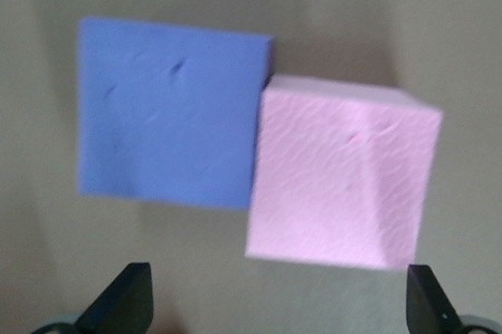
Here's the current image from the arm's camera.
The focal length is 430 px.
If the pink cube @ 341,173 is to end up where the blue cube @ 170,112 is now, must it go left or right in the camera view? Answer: Left.
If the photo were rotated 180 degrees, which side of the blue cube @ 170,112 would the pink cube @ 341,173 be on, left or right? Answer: Left.
